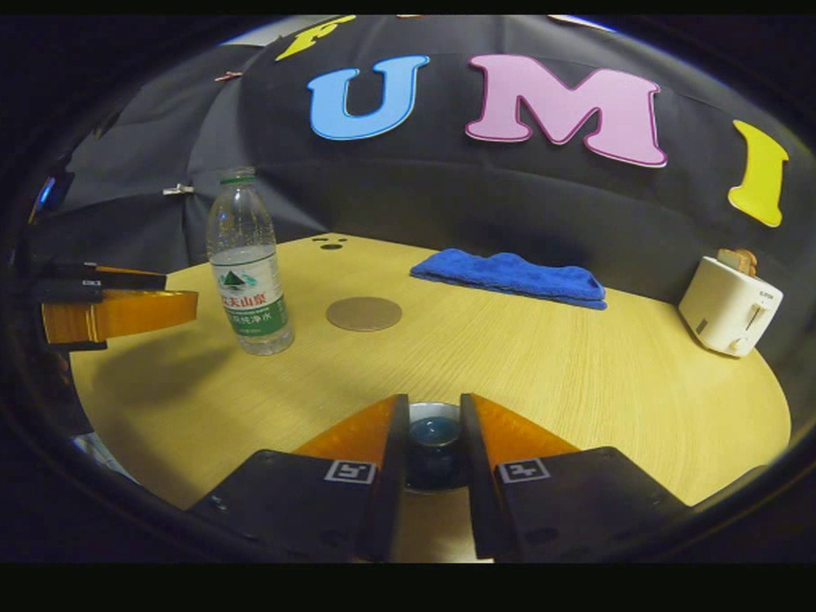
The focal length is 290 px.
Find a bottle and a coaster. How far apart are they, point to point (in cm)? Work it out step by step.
Bottle: pixel (241, 234), depth ~ 21.4 cm
Coaster: pixel (365, 313), depth ~ 42.2 cm
Gap across the image ~ 11.9 cm
Depth gap = 42.2 - 21.4 = 20.8 cm
Straight-line distance = sqrt(gap across the image**2 + depth gap**2) = sqrt(11.9**2 + 20.8**2) = 24.0 cm
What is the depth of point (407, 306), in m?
0.452
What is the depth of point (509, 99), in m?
0.426
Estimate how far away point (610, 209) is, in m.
0.466
